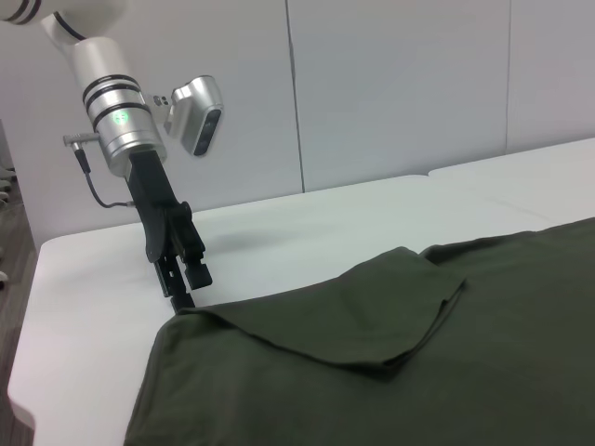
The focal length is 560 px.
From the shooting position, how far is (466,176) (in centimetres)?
91.8

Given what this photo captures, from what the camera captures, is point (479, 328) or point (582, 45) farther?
point (582, 45)

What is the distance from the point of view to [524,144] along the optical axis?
103.8 cm

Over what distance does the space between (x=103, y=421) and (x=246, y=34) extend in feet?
1.91

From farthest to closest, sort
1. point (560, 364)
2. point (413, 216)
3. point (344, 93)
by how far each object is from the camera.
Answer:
point (344, 93), point (413, 216), point (560, 364)

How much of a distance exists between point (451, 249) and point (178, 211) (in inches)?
11.62

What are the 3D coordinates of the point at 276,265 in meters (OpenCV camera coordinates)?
(-0.030, 0.046, 0.639)

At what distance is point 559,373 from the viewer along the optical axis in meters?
0.40

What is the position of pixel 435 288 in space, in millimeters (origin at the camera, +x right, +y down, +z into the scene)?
(125, 60, 530)

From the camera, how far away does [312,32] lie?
0.84 meters

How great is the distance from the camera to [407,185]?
89.8 centimetres

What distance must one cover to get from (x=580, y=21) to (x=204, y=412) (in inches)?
37.32

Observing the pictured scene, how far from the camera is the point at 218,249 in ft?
2.30

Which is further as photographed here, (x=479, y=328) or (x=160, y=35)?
(x=160, y=35)

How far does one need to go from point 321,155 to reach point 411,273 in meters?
0.39

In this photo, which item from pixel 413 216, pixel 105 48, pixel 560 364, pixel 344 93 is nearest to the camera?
pixel 560 364

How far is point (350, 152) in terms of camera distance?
0.92 m

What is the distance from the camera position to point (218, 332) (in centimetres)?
48.3

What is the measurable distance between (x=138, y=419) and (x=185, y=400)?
0.03m

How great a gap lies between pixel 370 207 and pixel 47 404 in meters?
0.50

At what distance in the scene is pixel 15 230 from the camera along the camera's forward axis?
3072 mm

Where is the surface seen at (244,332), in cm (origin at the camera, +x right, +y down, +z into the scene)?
(-5.0, 9.2, 48.0)

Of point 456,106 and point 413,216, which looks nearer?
point 413,216
